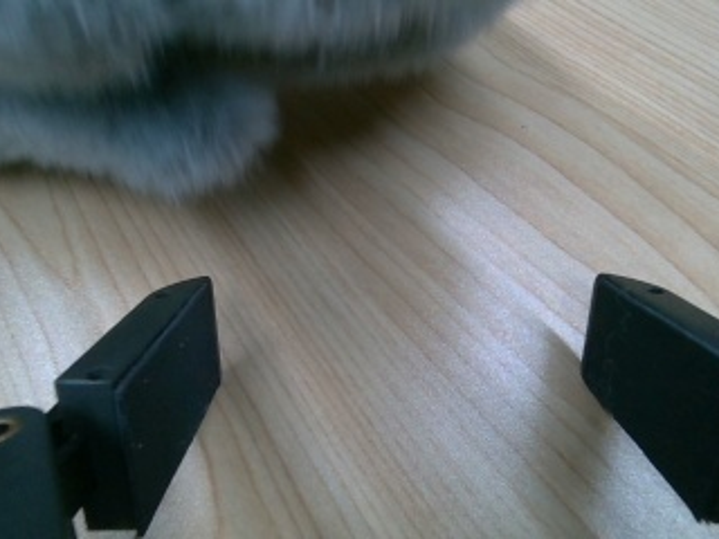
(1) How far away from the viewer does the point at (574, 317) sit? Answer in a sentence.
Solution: Measured from the camera, the point at (574, 317) is 109 millimetres away.
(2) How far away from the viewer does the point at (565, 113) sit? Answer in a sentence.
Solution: Measured from the camera, the point at (565, 113) is 140 millimetres away.
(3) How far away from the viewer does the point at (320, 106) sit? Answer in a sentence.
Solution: Measured from the camera, the point at (320, 106) is 141 millimetres away.
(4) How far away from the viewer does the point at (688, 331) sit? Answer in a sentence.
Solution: Measured from the camera, the point at (688, 331) is 67 millimetres away.
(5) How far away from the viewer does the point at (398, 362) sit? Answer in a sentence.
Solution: Measured from the camera, the point at (398, 362) is 104 millimetres away.
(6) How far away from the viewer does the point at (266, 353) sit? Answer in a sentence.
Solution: Measured from the camera, the point at (266, 353) is 105 millimetres away.
